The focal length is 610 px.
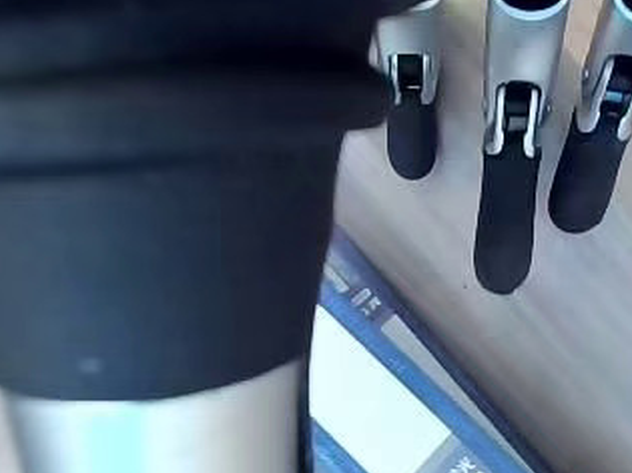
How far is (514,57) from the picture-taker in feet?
0.371

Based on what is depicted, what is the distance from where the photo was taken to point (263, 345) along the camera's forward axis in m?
0.076

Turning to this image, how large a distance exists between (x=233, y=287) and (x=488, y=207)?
0.075 m

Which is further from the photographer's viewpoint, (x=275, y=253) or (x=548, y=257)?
(x=548, y=257)

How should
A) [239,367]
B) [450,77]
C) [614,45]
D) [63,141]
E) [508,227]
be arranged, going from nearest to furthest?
[63,141] < [239,367] < [614,45] < [508,227] < [450,77]

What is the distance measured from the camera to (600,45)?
0.317 ft

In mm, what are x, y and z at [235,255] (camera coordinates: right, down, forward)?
(-8, 2, 65)

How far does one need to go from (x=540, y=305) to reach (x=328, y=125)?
0.122 meters

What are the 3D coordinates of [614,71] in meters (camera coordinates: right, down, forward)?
(0.052, -0.029, 0.100)

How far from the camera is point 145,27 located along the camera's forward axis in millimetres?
56

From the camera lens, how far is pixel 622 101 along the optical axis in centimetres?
10.7

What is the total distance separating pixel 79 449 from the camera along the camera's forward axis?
0.082 metres

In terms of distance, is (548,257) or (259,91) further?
(548,257)

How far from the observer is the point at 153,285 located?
69 millimetres

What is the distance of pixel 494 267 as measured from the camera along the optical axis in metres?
0.132

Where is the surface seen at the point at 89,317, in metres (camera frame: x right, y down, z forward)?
(-0.024, 0.009, 0.071)

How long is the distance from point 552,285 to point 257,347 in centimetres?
10.1

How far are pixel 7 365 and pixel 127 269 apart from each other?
0.019m

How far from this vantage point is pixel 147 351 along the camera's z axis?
76 millimetres

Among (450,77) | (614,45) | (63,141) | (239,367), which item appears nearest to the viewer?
(63,141)

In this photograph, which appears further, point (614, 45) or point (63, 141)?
point (614, 45)
